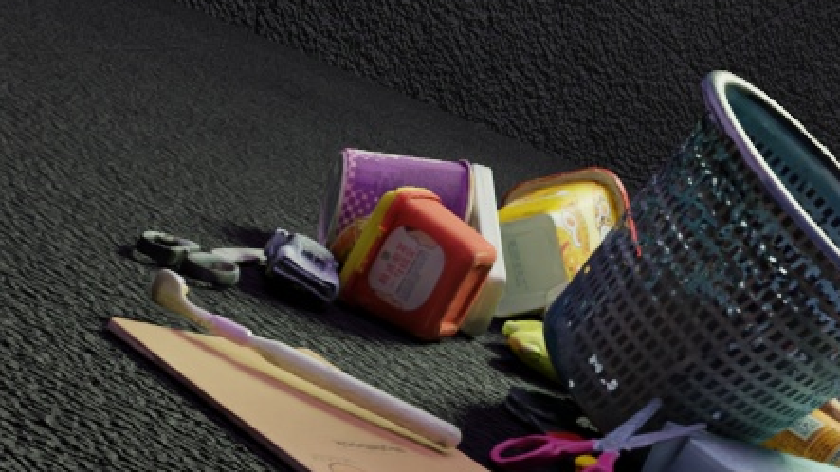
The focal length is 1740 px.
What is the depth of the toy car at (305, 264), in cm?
117.7
